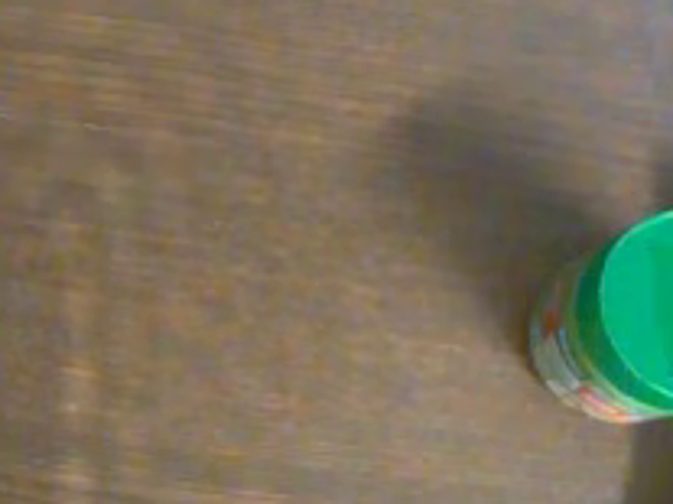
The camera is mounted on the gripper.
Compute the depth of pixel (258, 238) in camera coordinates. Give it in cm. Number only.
44.5
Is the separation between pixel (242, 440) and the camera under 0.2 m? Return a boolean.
false
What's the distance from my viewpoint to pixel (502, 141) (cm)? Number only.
46.9
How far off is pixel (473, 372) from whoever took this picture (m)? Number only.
0.444
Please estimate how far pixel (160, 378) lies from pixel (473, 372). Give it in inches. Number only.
5.0
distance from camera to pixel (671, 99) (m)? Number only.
0.483
